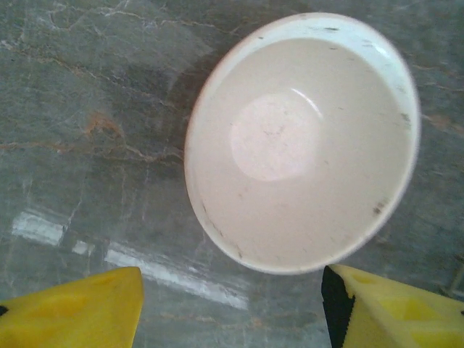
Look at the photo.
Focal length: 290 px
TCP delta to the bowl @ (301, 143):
2 inches right, 1 inch up, 4 inches forward
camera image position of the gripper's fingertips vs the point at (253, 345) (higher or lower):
higher
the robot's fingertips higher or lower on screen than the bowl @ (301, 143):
lower
